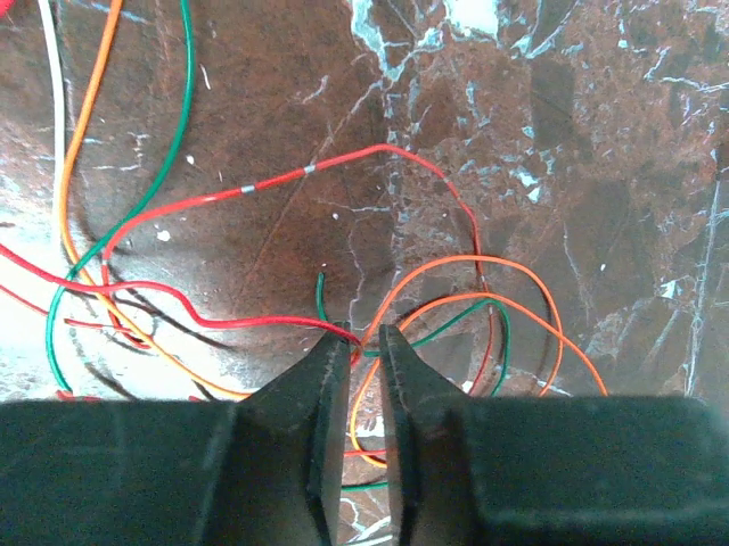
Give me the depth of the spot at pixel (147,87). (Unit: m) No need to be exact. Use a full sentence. In this image, the depth of the spot at pixel (147,87) is roughly 0.12 metres.
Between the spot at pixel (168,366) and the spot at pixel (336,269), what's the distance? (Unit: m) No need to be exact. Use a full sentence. In the real scene, the spot at pixel (168,366) and the spot at pixel (336,269) are separated by 0.07 metres, point to point.
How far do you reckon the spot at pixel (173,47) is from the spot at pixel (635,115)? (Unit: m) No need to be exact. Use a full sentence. In the real scene, the spot at pixel (173,47) and the spot at pixel (635,115) are separated by 0.17 metres, point to point.
